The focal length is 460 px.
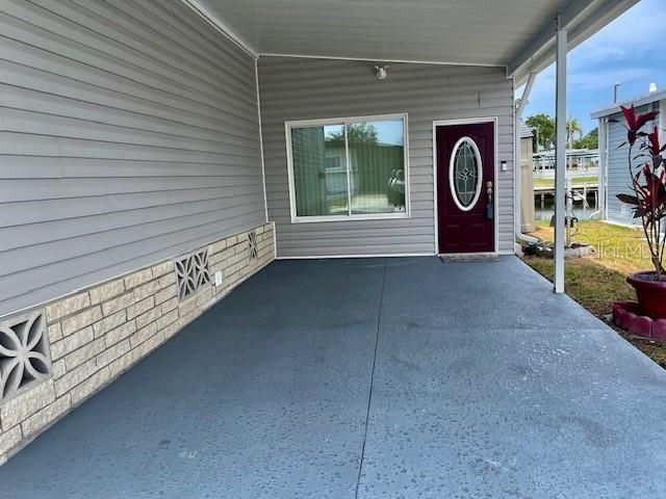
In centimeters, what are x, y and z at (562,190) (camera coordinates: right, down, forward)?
(231, -59, 460)

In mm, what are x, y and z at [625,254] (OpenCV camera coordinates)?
(4407, 70, 6875)

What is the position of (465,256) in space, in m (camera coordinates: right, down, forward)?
(2.03, 0.10, 6.99)

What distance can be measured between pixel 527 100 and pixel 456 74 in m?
1.27

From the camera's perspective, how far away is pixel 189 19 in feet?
15.3

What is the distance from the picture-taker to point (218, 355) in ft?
11.5

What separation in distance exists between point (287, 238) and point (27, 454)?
5291 millimetres

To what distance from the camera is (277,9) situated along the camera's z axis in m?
4.85

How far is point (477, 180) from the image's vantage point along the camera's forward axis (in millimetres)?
6961

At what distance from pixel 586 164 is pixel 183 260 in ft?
80.3

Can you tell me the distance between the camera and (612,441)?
7.05ft

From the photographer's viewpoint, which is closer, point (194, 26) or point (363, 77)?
point (194, 26)

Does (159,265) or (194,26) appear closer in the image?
(159,265)

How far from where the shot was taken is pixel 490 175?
6922 mm

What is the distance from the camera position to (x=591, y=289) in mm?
5020

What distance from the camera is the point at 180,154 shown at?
435 centimetres

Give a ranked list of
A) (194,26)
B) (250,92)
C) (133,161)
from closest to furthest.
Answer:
(133,161)
(194,26)
(250,92)

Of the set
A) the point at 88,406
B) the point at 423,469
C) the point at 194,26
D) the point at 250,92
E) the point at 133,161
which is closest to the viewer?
the point at 423,469

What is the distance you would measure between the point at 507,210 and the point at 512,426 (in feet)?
17.0

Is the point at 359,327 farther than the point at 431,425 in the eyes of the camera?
Yes

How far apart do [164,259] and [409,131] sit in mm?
4363

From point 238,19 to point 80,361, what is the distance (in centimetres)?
416

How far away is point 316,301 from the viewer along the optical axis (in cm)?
487
